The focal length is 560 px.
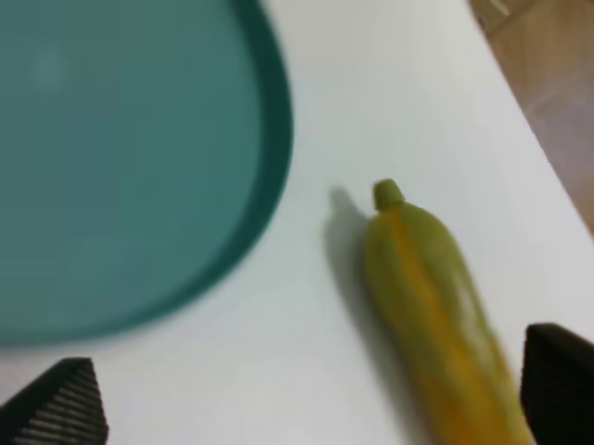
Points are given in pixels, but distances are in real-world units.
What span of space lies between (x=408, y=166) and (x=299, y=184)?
87 millimetres

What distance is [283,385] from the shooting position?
26.5 centimetres

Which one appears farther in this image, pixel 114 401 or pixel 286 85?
pixel 286 85

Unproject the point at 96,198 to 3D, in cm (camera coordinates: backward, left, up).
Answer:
(-23.8, 8.6, 1.1)

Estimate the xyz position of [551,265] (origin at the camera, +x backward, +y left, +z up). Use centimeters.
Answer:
(-41.3, -18.1, -2.9)

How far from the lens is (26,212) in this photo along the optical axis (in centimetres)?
22.0

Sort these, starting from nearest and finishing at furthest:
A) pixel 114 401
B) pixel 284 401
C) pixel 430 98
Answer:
pixel 114 401, pixel 284 401, pixel 430 98

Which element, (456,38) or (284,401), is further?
(456,38)

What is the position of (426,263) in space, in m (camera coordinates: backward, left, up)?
(-0.283, -0.062, -0.019)

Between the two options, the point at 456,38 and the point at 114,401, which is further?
the point at 456,38

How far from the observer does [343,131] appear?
333 millimetres

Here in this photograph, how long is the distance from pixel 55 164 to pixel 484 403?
0.223m

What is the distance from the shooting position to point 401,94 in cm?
37.2

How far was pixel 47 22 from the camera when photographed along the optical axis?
0.246 m

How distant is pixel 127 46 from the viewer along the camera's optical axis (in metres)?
0.266

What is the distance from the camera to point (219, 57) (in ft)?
0.968

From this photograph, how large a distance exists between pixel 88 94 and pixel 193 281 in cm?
9.4

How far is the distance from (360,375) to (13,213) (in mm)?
179

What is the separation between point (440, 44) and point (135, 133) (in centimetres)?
25.4

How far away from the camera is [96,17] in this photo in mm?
260

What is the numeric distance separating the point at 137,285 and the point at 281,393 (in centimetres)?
8.4

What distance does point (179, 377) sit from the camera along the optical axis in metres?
0.239

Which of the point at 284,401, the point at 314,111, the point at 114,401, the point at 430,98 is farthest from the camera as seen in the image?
the point at 430,98
